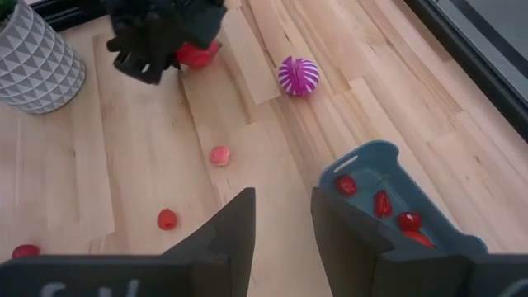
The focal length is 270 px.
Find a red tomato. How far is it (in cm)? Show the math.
Position in the image: (409, 219)
Endpoints: (398, 221), (421, 221)
Size in the image = 421 − 398 = 23 px
Physical size ≈ 2.5 cm
Depth = focal length × physical size ÷ size in the image = 270 × 2.5 ÷ 23 = 29.3 cm
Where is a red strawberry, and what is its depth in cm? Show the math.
Position in the image: (167, 215)
Endpoints: (167, 209), (167, 229)
Size in the image = 229 − 209 = 20 px
Physical size ≈ 2.5 cm
Depth = focal length × physical size ÷ size in the image = 270 × 2.5 ÷ 20 = 33.8 cm
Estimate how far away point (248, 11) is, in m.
0.47
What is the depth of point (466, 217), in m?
0.31
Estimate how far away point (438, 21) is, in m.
0.40
